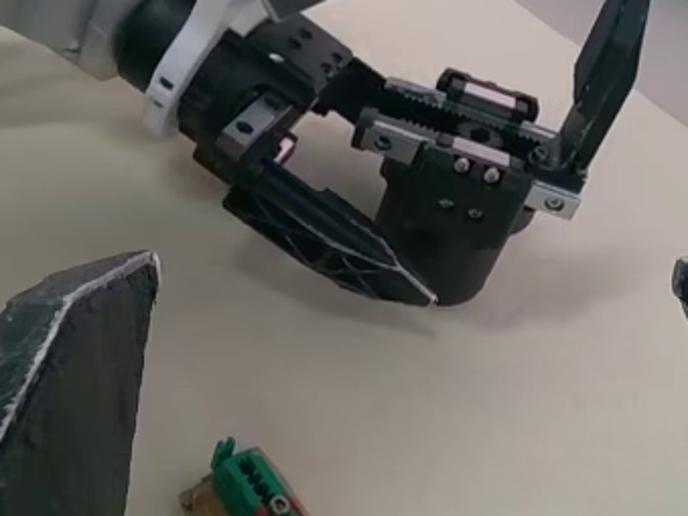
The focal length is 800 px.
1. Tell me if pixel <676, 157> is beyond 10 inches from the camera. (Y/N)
Y.
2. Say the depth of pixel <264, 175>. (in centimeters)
25.8 centimeters.
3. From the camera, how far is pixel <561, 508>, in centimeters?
24.5 centimeters.
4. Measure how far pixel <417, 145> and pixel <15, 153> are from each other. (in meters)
0.151 meters.
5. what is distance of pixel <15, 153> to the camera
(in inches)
11.6 inches.
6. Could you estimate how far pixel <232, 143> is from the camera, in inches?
10.0 inches.
